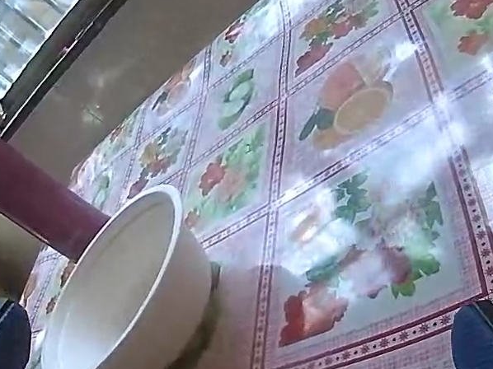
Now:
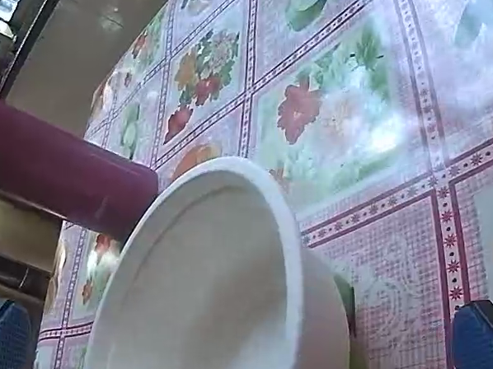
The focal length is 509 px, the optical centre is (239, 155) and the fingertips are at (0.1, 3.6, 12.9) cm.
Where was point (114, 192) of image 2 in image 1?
[85, 227]
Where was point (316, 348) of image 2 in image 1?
[181, 272]
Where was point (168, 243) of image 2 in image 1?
[117, 244]
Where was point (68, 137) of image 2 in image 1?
[60, 183]
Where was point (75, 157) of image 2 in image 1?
[63, 197]
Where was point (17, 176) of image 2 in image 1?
[22, 202]
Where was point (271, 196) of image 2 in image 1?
[176, 201]
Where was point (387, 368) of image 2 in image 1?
[228, 300]
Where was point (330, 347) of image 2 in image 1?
[193, 280]
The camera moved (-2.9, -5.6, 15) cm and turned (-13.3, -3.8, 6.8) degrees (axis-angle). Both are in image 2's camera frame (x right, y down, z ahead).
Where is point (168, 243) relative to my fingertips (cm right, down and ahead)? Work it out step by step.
In image 1: (117, 244)
Lens distortion: small
With the camera's turn undone = (117, 244) rotated by (13.3, 3.8, -6.8) degrees = (158, 136)
Disparity in y = 136 − 243 = -107 px
Pixels from centre = 136 − 155 = -19 px
Depth = (focal length × move down − pixels from centre × move ahead) ÷ disparity = (509 × (-5.6) − (-19) × 15) ÷ (-107) = (-2850.4 − (-285)) ÷ (-107) = -2565.4 ÷ (-107) = 24.0 cm
Right of the camera = (x − centre x) × depth ÷ focal length = (168 − 239) × 24.0 ÷ 509 = -3.3 cm
Down from the camera = (y − centre y) × depth ÷ focal length = (243 − 155) × 24.0 ÷ 509 = 4.1 cm
Offset = (right, down, depth) − fingertips = (-3.3, 4.1, 24.0) − (0.1, 3.6, 12.9) = (-3.4, 0.5, 11.1) cm
Would the fingertips close on that exact spot? no
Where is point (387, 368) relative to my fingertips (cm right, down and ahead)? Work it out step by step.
In image 1: (228, 300)
Lens distortion: too large to triangulate
Depth by eye ≈ 15.6 cm
Right of the camera ≈ 5.0 cm
Down from the camera ≈ 7.2 cm
Offset = (right, down, depth) − fingertips = (5.0, 7.2, 15.6) − (0.1, 3.6, 12.9) = (4.9, 3.6, 2.7) cm
Would the fingertips close on that exact spot? no
